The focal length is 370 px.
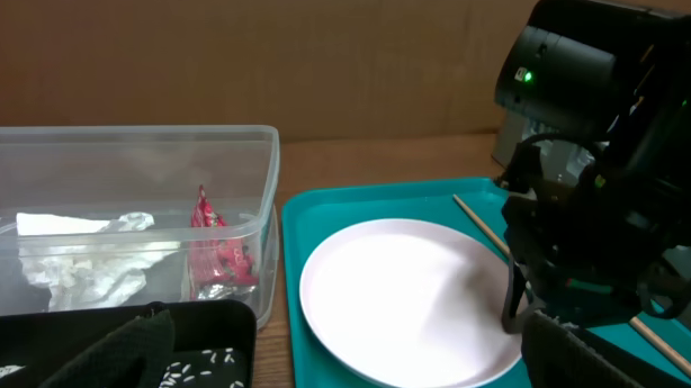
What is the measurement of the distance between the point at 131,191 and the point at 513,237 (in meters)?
0.37

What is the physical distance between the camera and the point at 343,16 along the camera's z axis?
0.52 m

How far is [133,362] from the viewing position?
3.10 inches

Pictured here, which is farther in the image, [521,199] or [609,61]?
[521,199]

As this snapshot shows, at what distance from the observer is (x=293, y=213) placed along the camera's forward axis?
1.354ft

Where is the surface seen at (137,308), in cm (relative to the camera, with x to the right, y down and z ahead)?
(-14.2, 7.9, 25.1)

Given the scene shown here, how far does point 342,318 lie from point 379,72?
406mm

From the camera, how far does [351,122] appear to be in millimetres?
606

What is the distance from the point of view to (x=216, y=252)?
23.4 centimetres

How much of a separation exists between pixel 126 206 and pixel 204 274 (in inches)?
8.53

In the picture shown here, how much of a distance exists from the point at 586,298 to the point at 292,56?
0.48 m

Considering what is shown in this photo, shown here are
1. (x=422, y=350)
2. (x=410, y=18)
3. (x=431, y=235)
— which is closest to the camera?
(x=422, y=350)

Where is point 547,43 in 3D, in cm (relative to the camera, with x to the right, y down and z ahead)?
(11.2, -8.4, 19.9)

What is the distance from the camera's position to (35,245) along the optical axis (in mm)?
239

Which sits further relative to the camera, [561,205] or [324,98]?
[324,98]

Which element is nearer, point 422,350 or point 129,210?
point 422,350

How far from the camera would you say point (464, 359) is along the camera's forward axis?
26.0cm

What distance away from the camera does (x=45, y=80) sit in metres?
0.51

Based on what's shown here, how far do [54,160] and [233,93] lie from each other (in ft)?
0.84

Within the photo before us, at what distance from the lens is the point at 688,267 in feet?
0.94

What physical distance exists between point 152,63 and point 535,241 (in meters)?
0.53

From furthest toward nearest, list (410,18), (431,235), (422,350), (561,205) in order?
(410,18), (431,235), (422,350), (561,205)

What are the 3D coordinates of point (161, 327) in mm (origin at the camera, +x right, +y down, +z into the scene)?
(-45, 33, 90)
